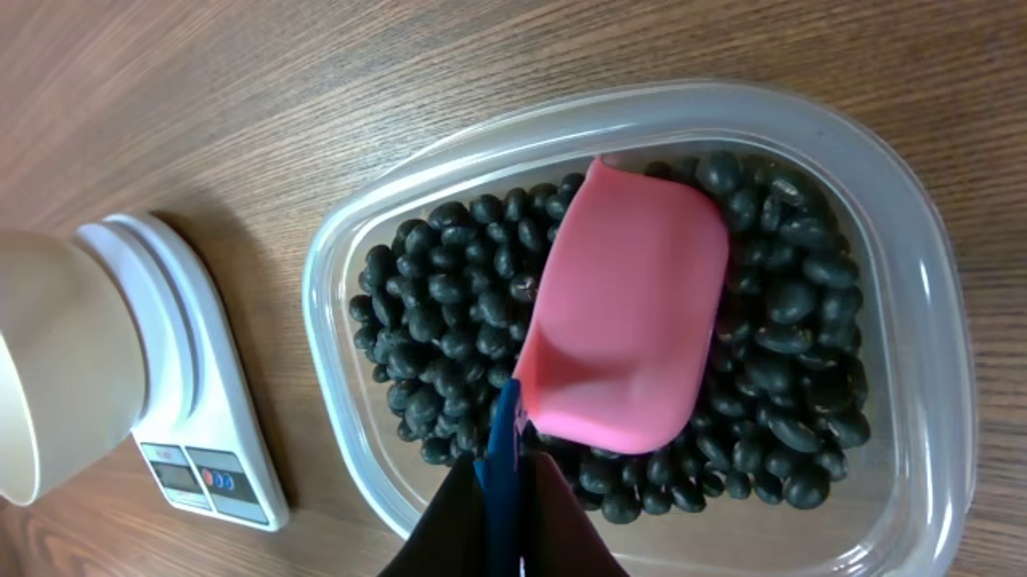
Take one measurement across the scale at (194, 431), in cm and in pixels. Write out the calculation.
True size ≈ 21.6 cm
Edge pixels: (126, 216), (226, 520)
Size in pixels = √((226 − 126)² + (520 − 216)²) = 320 px
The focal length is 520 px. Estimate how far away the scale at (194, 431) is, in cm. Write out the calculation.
Distance from the camera = focal length × true size / size in pixels = 520 × 21.6 / 320 = 35.1 cm
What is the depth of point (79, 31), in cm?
34.3
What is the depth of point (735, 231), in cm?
12.2
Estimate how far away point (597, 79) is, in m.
0.175
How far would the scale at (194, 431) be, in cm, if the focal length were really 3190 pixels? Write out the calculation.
Distance from the camera = focal length × true size / size in pixels = 3190 × 21.6 / 320 = 215.3 cm
